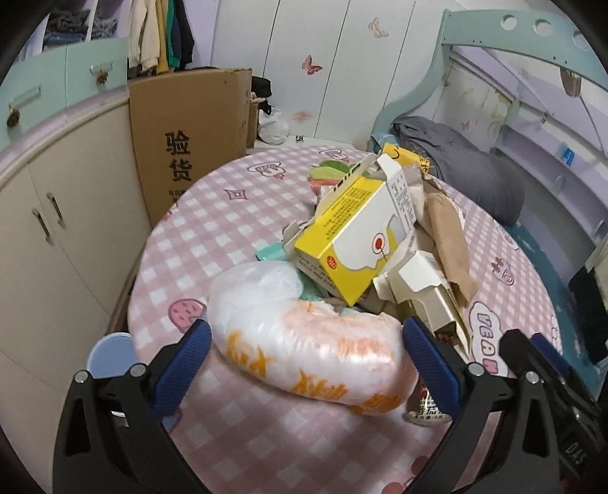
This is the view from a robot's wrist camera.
### What depth would a depth sensor at the camera report for the point at (301,447)?
A: 52 mm B: 324 mm C: 96 mm D: 176 mm
C

### How much distance separates the camera from the point at (244,146)?
A: 1006 mm B: 565 mm
A

### Order the point at (241,99) and the point at (266,167) by distance to the camera: which is closest?
A: the point at (266,167) B: the point at (241,99)
A

### In this picture, how far from the camera is the point at (300,248)?
A: 135 mm B: 71 mm
A

### Can you measure the point at (300,248) to the point at (383,178)?
A: 18 mm B: 37 mm C: 9 mm D: 74 mm
D

